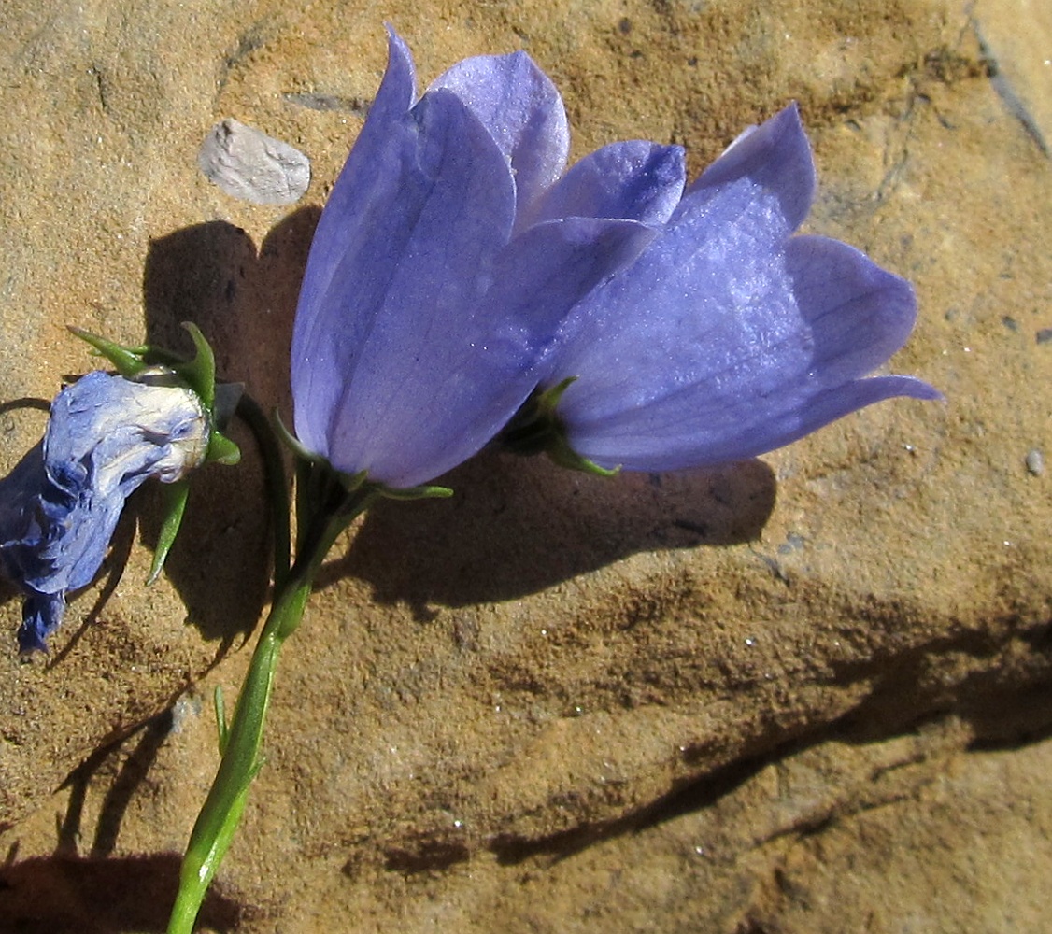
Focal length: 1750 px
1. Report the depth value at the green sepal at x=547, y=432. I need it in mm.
About 82 mm from the camera.
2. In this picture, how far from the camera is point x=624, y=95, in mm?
Roughly 95 mm.
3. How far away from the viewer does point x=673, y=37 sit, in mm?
About 96 mm.
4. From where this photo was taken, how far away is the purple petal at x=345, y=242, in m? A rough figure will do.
It's 0.08 m away.
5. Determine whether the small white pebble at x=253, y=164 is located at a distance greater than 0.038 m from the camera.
yes
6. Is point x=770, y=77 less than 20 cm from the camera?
yes
